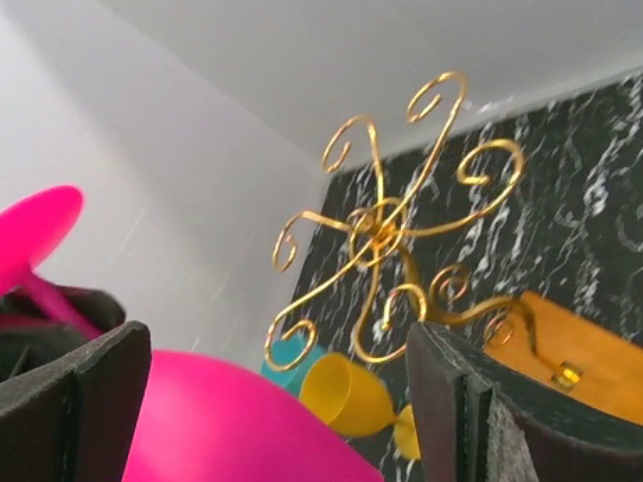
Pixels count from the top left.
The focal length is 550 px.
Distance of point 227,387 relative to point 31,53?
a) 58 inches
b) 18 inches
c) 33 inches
c

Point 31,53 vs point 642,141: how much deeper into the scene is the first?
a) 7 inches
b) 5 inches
a

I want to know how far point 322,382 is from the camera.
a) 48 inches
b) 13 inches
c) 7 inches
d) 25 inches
d

